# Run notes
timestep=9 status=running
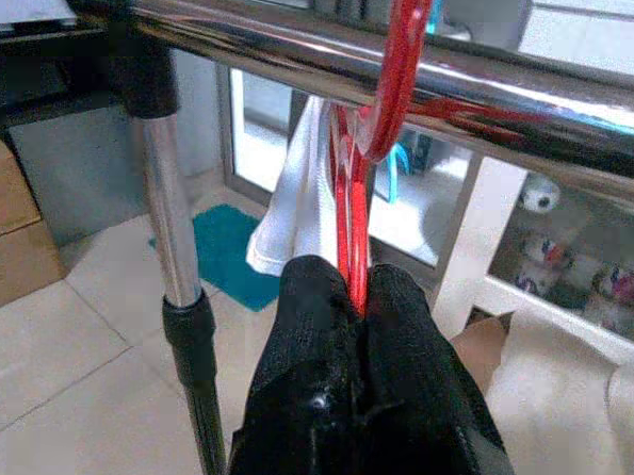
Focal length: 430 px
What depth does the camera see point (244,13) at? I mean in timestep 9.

130 millimetres

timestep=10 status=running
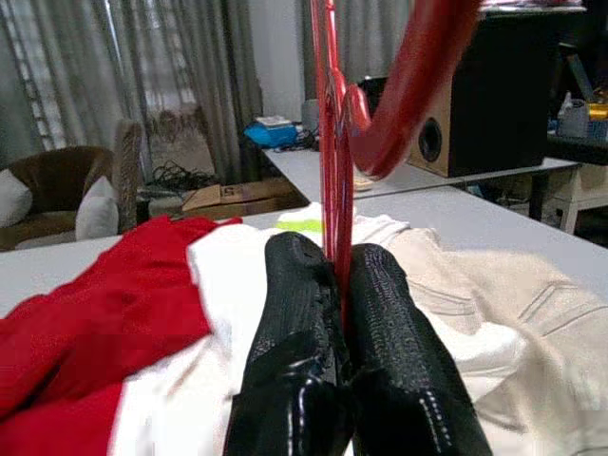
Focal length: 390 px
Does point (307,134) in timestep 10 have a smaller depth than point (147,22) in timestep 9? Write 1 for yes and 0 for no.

0

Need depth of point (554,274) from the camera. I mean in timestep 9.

670 millimetres

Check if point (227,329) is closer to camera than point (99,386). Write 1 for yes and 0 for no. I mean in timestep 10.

0

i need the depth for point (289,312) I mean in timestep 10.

66 millimetres

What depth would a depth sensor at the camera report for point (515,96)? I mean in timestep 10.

885 millimetres

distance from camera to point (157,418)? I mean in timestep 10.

235 millimetres

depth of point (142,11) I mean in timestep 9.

150 millimetres

